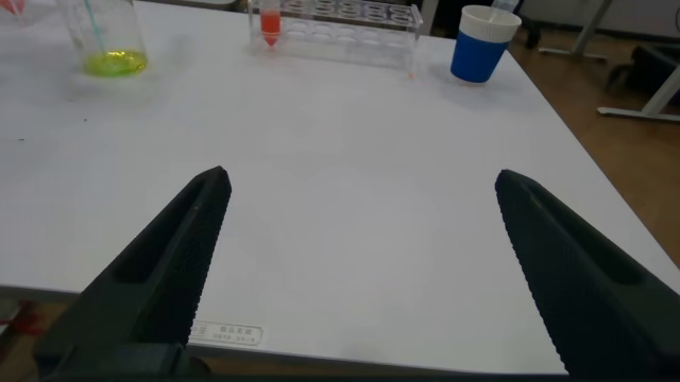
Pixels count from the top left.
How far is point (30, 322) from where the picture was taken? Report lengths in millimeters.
858 mm.
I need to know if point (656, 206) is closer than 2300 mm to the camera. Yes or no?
Yes.
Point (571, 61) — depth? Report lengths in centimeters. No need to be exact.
265 cm.
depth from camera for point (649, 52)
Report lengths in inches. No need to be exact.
87 in.
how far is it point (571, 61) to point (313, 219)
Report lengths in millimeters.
3164 mm.
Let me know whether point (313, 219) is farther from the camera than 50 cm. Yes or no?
No.
